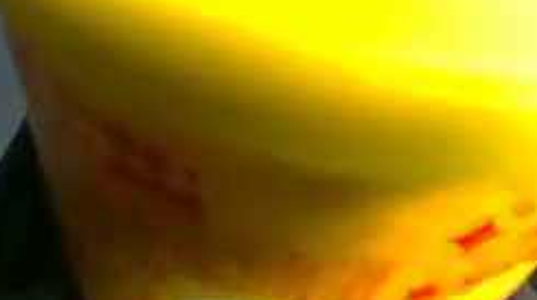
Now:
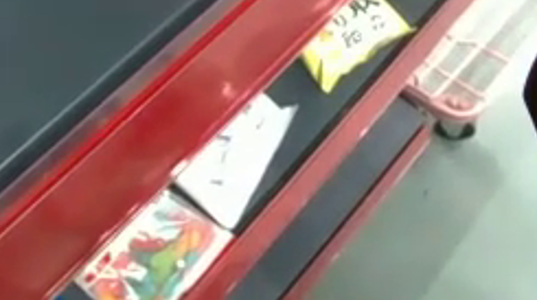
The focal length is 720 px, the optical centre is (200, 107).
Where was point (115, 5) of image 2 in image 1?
out of view
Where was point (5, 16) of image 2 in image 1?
out of view
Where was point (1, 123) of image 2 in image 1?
out of view
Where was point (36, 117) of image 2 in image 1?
out of view
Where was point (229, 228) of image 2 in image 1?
out of view
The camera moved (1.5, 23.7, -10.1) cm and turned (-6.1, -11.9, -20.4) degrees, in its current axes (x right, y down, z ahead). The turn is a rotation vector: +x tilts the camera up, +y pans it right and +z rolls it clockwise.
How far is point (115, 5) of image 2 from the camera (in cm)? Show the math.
In image 1: out of view, so can't triangulate
Estimated depth ~ 25.0 cm
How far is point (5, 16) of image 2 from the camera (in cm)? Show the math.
In image 1: out of view, so can't triangulate
Estimated depth ~ 24.7 cm
